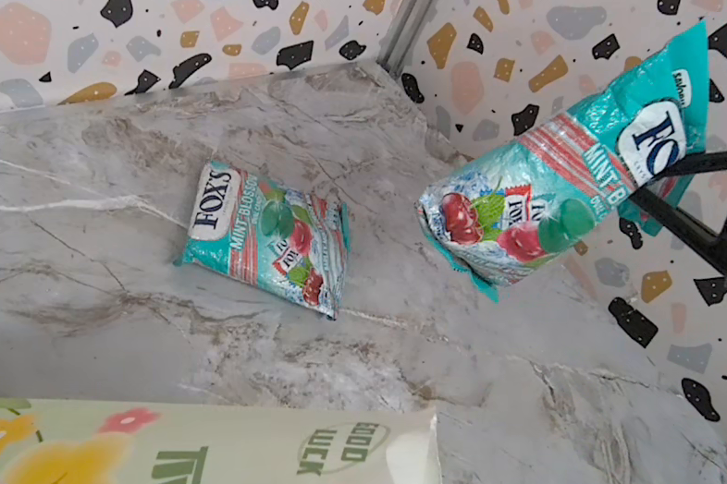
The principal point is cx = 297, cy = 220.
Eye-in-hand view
Where would the teal packet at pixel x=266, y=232 be in the camera's coordinate system (x right, y down, z forward)? Give x, y, z in mm. (-19, -19, 527)
